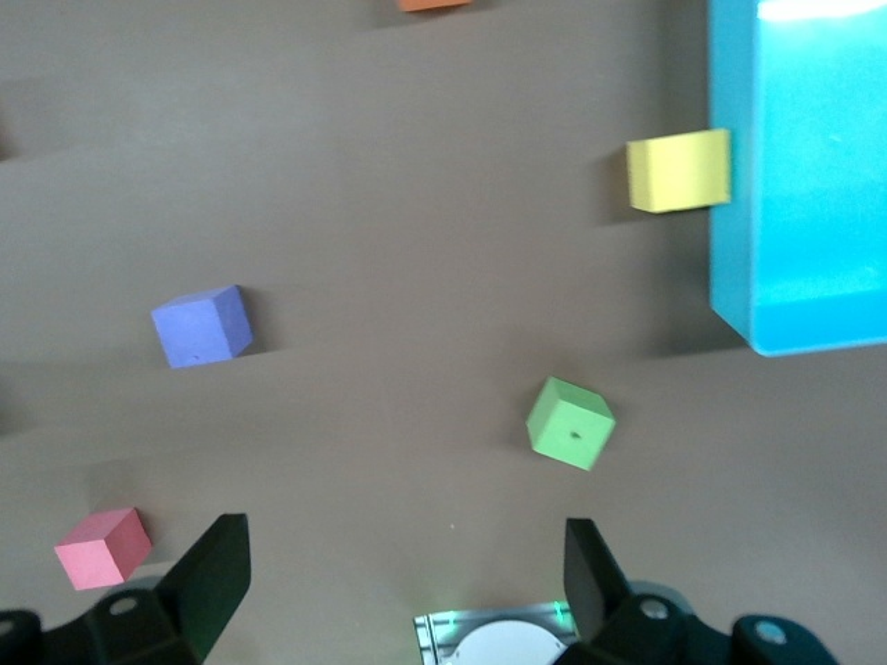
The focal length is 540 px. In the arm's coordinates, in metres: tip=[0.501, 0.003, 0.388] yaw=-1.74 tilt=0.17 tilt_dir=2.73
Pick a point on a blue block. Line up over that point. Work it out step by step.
Blue block: pixel (201, 326)
Going straight down, the gripper lands at: (447, 286)
Gap right in the image: about -0.228 m
Gap up in the image: about -0.024 m
Image right, in the arm's axes = (cos(yaw), sin(yaw)) = (cos(-1.74), sin(-1.74)) = (-0.168, -0.986)
Image up, in the arm's axes = (-sin(yaw), cos(yaw)) = (0.986, -0.168)
Move = gap right * image right + gap up * image up = -0.228 * (-0.168, -0.986) + (-0.024) * (0.986, -0.168) = (0.015, 0.229) m
Target = tip + move = (0.501, 0.003) + (0.015, 0.229) = (0.516, 0.232) m
Distance to move = sqrt(0.015^2 + 0.229^2) = 0.229 m
Lined up before moving (within 0.02 m)? 0.229 >= 0.02, so no
